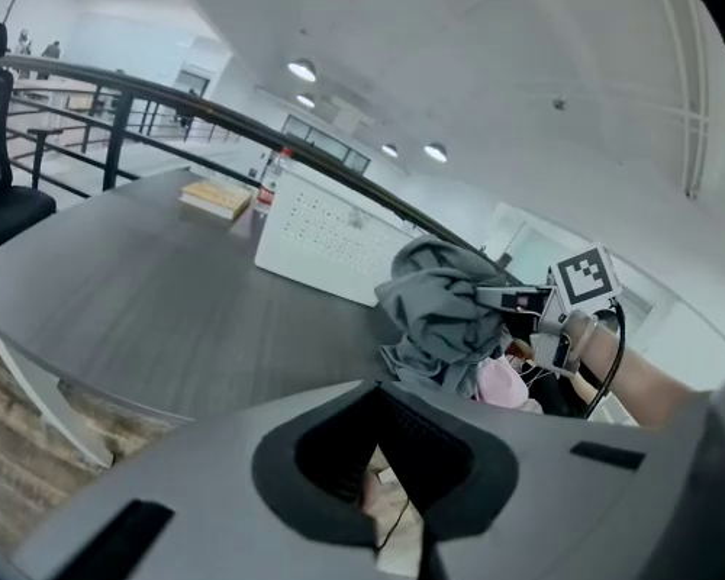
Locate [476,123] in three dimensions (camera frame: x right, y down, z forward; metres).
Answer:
(2.122, -3.124, 3.155)

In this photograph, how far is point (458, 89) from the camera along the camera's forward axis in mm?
2635

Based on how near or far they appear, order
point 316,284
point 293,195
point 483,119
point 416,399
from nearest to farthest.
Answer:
point 416,399 → point 293,195 → point 316,284 → point 483,119

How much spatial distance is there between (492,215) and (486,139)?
1575mm

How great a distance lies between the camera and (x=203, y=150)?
11.904 feet

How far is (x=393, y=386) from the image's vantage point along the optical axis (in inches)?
4.00

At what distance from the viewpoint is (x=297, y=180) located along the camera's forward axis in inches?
13.83

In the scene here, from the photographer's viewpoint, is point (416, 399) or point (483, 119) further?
point (483, 119)

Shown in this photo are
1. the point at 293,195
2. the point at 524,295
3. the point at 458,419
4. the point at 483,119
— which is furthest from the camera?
the point at 483,119

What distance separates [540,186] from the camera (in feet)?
9.707

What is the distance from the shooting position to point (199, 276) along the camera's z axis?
0.330 m

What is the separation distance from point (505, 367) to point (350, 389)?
49.2cm

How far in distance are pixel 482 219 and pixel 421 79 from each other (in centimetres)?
311.3

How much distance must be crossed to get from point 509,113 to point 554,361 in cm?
429.0

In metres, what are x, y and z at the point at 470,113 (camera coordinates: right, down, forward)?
(1.951, -3.221, 3.015)

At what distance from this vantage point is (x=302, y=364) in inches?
12.25

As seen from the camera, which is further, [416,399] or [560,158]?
[560,158]

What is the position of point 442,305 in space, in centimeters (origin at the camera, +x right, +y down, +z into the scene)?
(10.6, 2.1, 27.7)

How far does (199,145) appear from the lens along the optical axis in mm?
3511

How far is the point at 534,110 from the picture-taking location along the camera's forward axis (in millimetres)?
2109

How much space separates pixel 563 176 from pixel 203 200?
454.0cm

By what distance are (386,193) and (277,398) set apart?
95.8cm

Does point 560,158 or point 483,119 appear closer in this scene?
point 560,158
